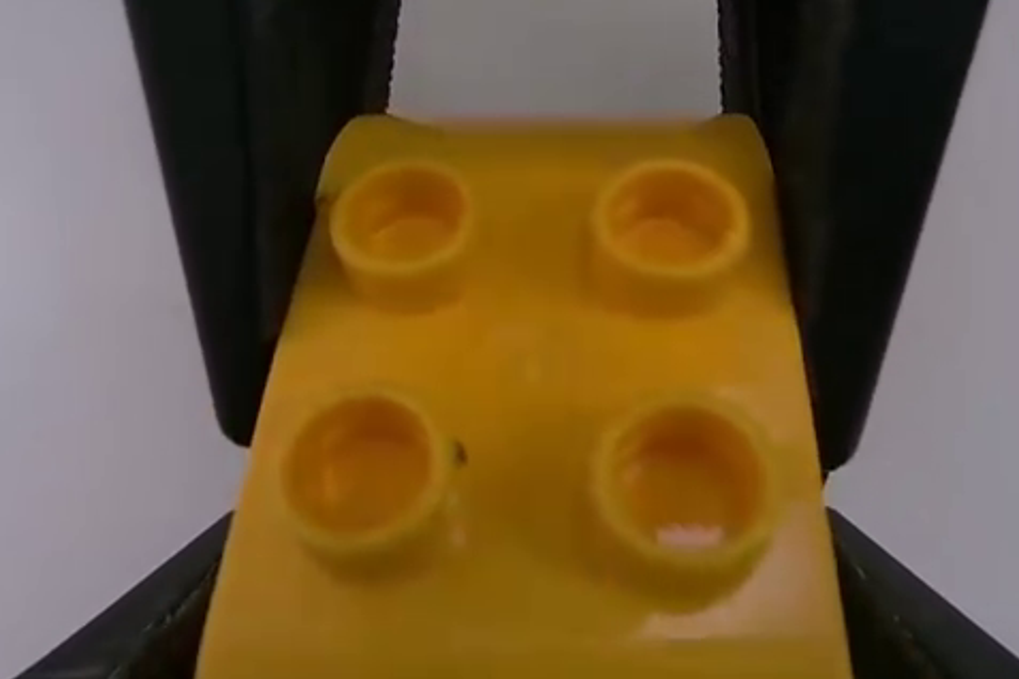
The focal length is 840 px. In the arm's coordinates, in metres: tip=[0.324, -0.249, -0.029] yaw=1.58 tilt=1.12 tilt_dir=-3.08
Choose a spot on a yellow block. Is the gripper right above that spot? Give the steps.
Yellow block: pixel (530, 532)
Spot straight below the gripper: (525, 585)
Error right in the picture ≈ 0.005 m
Error up in the picture ≈ -0.013 m (as if seen from straight overhead; perspective puts the point's pixel above the landing spot)
Picture right, in the arm's axes = (cos(yaw), sin(yaw)) = (cos(1.58), sin(1.58)) = (-0.009, 1.000)
Picture up, in the arm's axes = (-sin(yaw), cos(yaw)) = (-1.000, -0.009)
Move = error right × picture right + error up × picture up = 0.005 × (-0.009, 1.000) + (-0.013) × (-1.000, -0.009) = (0.013, 0.005) m
New position = tip + move = (0.324, -0.249) + (0.013, 0.005) = (0.337, -0.244) m
Distance to move = √(0.013² + 0.005²) = 0.014 m
Lined up (within 0.02 m)? 0.014 < 0.02, so yes
